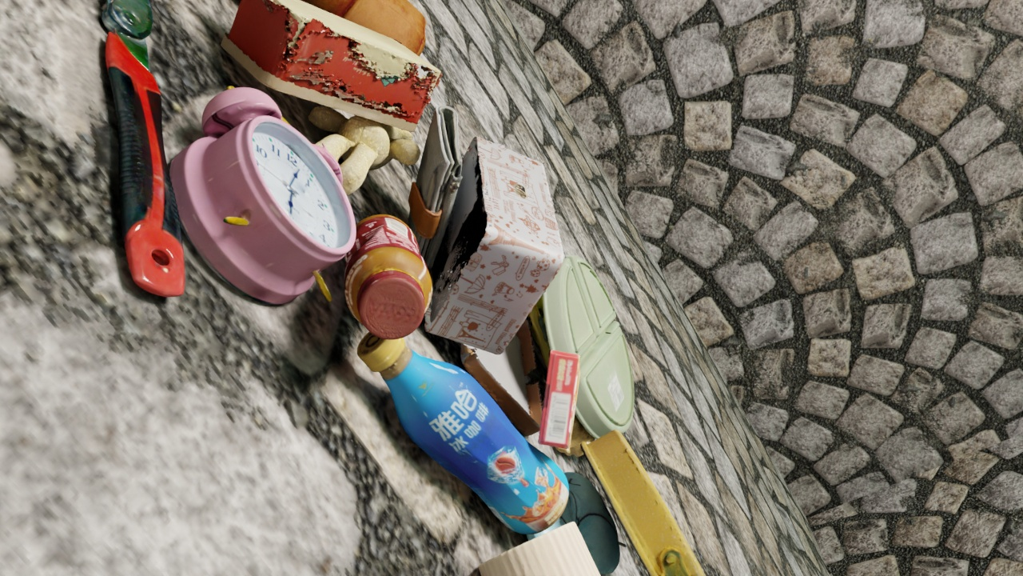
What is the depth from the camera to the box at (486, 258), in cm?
73.1
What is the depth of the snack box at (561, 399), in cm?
64.5
